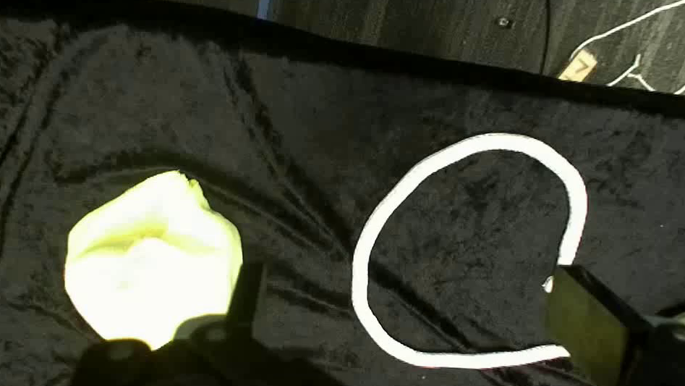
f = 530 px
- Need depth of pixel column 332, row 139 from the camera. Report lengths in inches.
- around 17.7 in
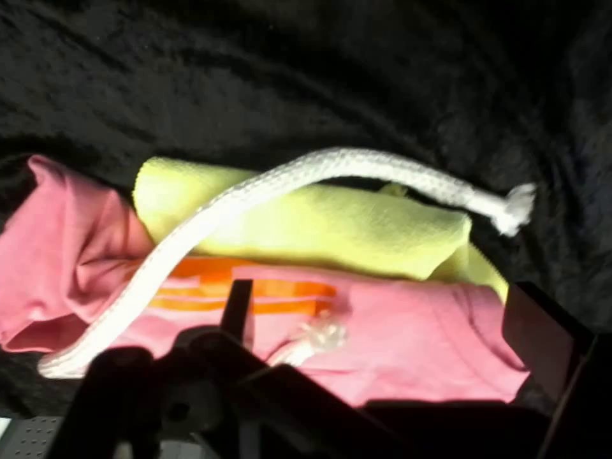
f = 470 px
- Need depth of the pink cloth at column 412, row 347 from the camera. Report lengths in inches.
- around 9.4 in
